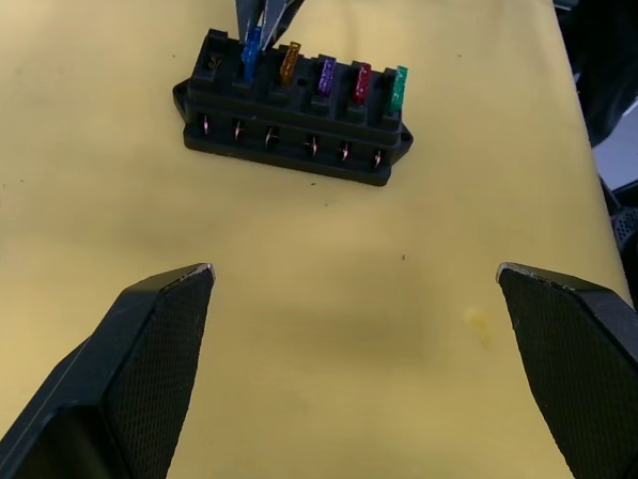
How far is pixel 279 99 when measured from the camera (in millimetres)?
183

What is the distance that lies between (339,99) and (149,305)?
145mm

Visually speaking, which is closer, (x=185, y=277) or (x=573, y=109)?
(x=185, y=277)

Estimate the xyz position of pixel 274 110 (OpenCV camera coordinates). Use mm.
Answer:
(-20, -56, 184)

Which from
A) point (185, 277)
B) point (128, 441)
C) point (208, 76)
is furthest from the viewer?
point (208, 76)

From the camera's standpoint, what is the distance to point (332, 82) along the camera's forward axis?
191mm

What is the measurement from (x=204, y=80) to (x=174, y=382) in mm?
143

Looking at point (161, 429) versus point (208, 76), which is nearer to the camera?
point (161, 429)

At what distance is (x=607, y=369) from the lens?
0.07m

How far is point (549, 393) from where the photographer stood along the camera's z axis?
0.265ft

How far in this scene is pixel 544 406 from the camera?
8.3 centimetres

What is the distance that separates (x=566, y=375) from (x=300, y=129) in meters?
0.14

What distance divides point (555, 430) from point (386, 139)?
138 mm

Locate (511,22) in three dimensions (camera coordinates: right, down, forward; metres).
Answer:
(0.140, -0.158, 0.303)

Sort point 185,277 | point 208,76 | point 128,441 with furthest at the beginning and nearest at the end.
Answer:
point 208,76 > point 185,277 > point 128,441

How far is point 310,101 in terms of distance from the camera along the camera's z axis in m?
0.19

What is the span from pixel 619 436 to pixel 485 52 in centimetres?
27.4

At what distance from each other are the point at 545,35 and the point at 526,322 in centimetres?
29.5

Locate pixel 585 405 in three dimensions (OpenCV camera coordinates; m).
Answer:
(0.045, 0.028, 0.070)

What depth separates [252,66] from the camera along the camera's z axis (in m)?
0.18

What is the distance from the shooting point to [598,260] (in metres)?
0.21

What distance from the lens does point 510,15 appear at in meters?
0.31

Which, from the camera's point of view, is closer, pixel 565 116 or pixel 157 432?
pixel 157 432
